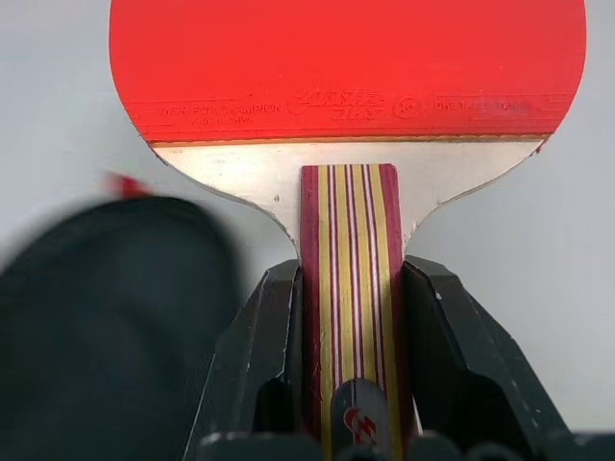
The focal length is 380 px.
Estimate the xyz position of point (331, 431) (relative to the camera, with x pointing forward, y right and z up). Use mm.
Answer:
(75, 6, -40)

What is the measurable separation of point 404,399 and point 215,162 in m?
0.075

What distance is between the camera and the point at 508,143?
107 millimetres

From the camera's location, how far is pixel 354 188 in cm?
9.6

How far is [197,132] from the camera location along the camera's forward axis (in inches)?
4.19

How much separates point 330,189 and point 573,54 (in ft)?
0.271

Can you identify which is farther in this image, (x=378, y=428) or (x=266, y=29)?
(x=266, y=29)

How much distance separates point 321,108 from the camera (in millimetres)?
107

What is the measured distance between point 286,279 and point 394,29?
79 mm

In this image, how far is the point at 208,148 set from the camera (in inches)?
4.17

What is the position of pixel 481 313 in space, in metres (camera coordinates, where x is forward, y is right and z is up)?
(0.067, 0.032, -0.015)

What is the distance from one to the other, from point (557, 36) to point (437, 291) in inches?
3.58

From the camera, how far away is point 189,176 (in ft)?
0.347

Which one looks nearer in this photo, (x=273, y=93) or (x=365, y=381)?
(x=365, y=381)

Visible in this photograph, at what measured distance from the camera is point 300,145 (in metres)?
0.105

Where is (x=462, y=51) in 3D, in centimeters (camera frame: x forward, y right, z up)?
(10.7, 4.6, 5.1)

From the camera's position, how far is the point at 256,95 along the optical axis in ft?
0.352

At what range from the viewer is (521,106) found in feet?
0.352

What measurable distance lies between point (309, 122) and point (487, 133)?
0.165 ft
